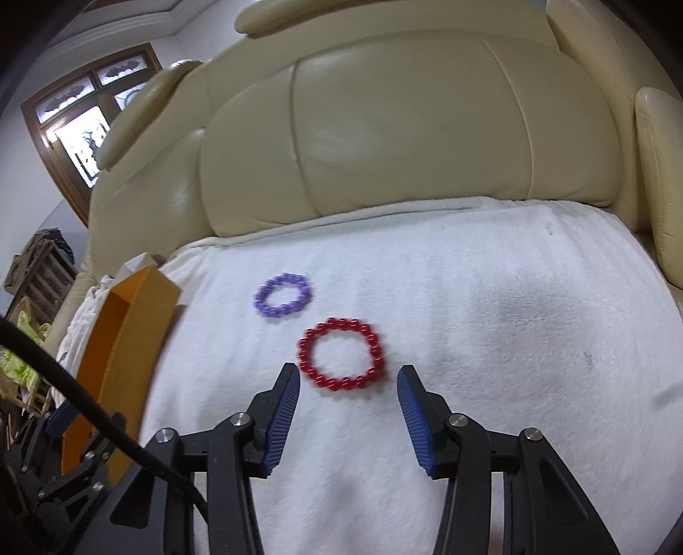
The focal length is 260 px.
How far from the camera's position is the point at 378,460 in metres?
0.134

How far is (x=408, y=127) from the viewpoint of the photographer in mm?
236

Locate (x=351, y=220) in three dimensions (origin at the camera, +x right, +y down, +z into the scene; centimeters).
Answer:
(0.7, -9.5, 30.4)

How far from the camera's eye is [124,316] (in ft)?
1.164

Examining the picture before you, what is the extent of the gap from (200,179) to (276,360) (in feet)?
1.308

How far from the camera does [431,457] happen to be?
0.067m

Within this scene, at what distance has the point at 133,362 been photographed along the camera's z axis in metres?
0.221

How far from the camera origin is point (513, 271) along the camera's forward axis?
18.3 centimetres

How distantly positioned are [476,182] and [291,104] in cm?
24.9

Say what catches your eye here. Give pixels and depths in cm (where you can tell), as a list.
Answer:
- white towel (491,325): 16.3 cm
- purple bead bracelet (283,296)
- red bead bracelet (342,354)

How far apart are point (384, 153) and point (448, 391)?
9.69 inches

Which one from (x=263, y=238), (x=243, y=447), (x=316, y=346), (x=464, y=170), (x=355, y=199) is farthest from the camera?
(x=263, y=238)

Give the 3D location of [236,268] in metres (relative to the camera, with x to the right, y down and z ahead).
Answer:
(-0.142, -0.041, 0.318)

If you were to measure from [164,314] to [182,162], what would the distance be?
0.338 m

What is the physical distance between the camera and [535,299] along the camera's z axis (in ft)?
0.526

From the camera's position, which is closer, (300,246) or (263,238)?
(300,246)

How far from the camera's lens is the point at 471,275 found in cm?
19.5

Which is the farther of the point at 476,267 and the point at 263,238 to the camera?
the point at 263,238
